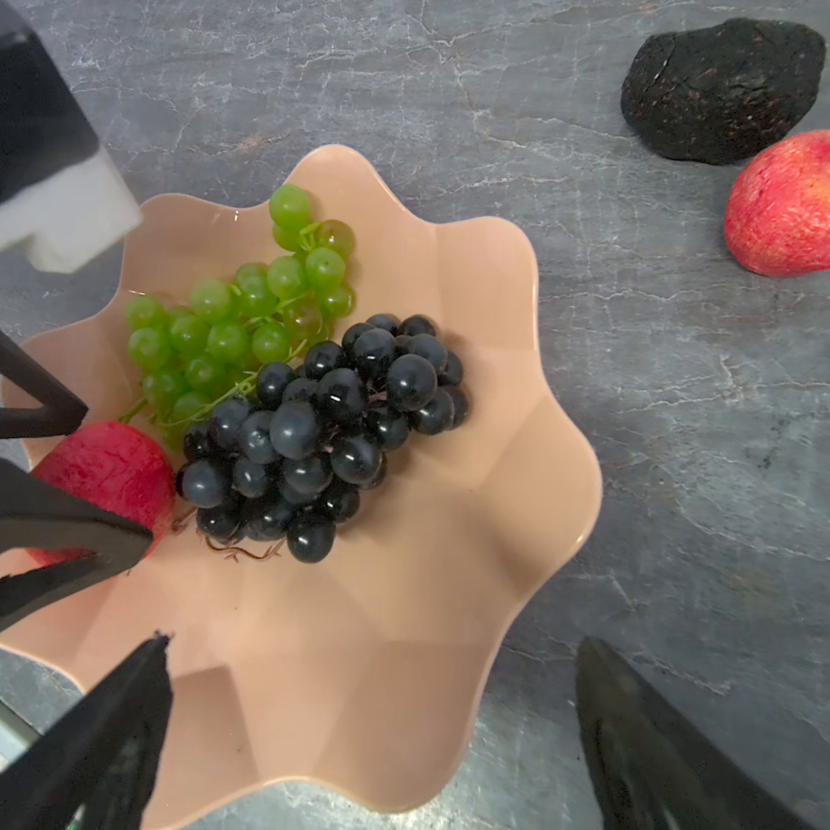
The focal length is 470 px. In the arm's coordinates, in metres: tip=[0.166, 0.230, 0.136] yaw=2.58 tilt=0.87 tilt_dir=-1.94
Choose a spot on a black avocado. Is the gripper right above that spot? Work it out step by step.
Black avocado: at (720, 89)
Spot straight below the gripper: (416, 633)
Offset right in the picture ~ 0.151 m
Offset up in the picture ~ 0.216 m
Picture right, in the arm's axes = (cos(yaw), sin(yaw)) = (cos(2.58), sin(2.58)) = (-0.846, 0.533)
Picture up, in the arm's axes = (-sin(yaw), cos(yaw)) = (-0.533, -0.846)
Move = offset right * picture right + offset up * picture up = 0.151 * (-0.846, 0.533) + 0.216 * (-0.533, -0.846) = (-0.243, -0.102) m
Goal = tip + move = (0.166, 0.230) + (-0.243, -0.102) = (-0.077, 0.128) m
Length of the move = sqrt((-0.243)**2 + (-0.102)**2) = 0.264 m
Lined up (within 0.02 m)? 0.264 >= 0.02, so no
